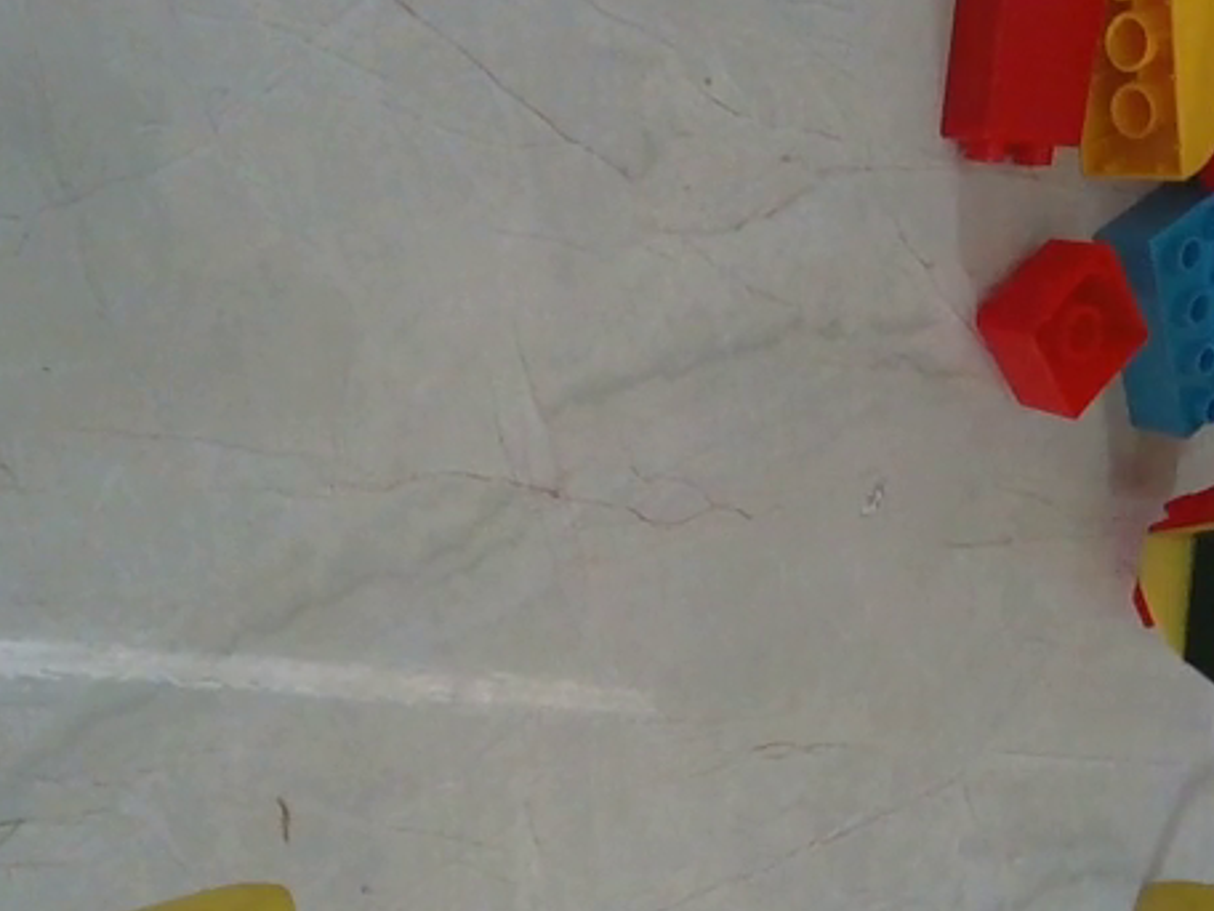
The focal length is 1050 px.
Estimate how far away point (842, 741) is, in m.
0.29
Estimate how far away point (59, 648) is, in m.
0.19
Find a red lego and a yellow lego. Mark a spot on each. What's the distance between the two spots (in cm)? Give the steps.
Red lego: at (1026, 17), depth: about 23.1 cm
Yellow lego: at (1156, 123), depth: about 24.9 cm
Gap across the image: about 4.0 cm
Depth gap = 24.9 - 23.1 = 1.8 cm
Total distance = sqrt(gap across the image^2 + depth gap^2) = sqrt(4.0^2 + 1.8^2) = 4.4 cm
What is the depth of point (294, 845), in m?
0.22
